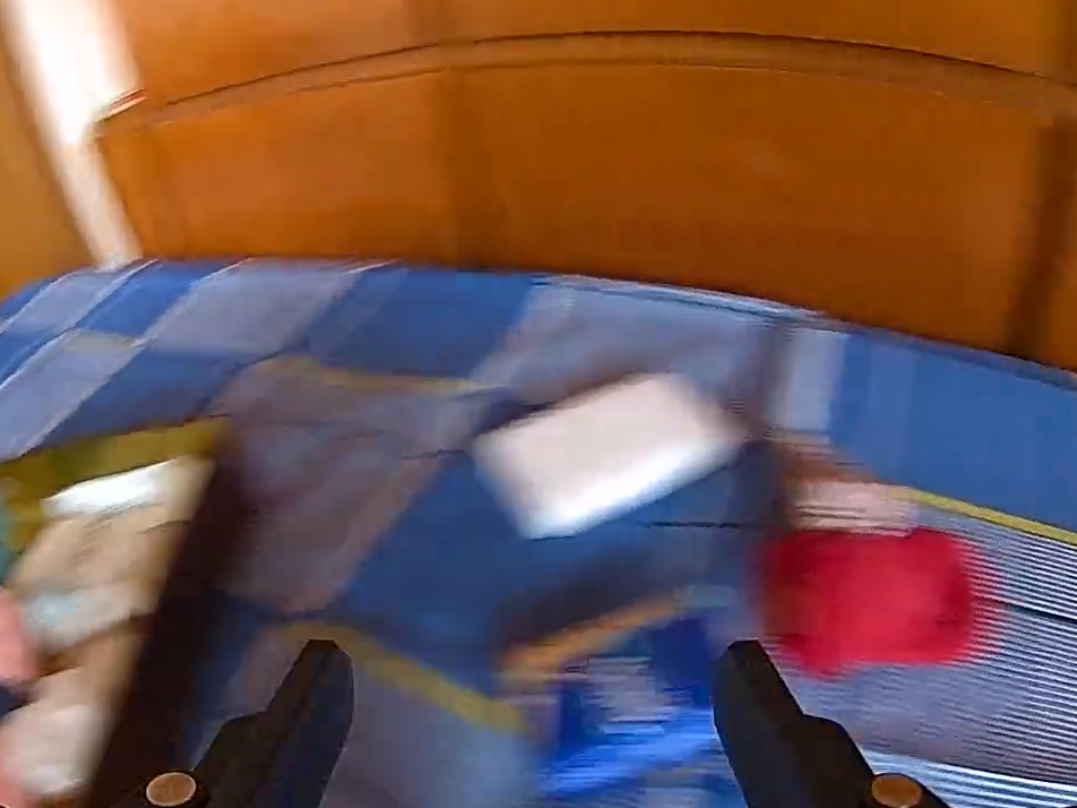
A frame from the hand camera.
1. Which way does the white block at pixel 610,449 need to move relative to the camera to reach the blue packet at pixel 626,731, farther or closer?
Closer.
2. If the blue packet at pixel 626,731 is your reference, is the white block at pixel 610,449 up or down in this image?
Up.
